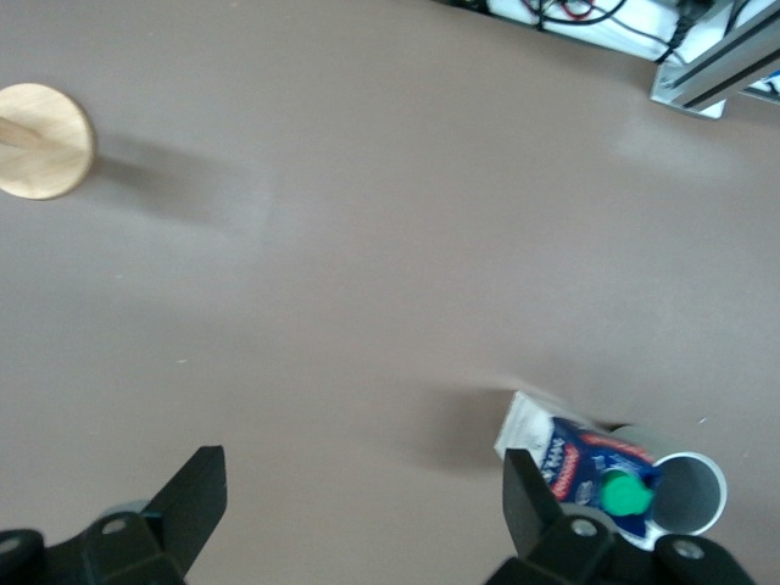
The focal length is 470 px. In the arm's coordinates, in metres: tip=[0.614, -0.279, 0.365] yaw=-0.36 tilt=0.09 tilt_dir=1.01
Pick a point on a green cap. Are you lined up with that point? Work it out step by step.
Green cap: pixel (627, 496)
Where the gripper would land: (380, 352)
Offset right in the picture ~ 0.174 m
Offset up in the picture ~ -0.081 m
Picture right, in the arm's axes = (cos(yaw), sin(yaw)) = (cos(-0.36), sin(-0.36)) = (0.936, -0.352)
Picture up, in the arm's axes = (-sin(yaw), cos(yaw)) = (0.352, 0.936)
Move = offset right * picture right + offset up * picture up = 0.174 * (0.936, -0.352) + (-0.081) * (0.352, 0.936) = (0.134, -0.137) m
New position = tip + move = (0.614, -0.279) + (0.134, -0.137) = (0.748, -0.416) m
Length of the move = sqrt(0.134**2 + (-0.137)**2) = 0.192 m
Lined up (within 0.02 m)? 0.192 >= 0.02, so no
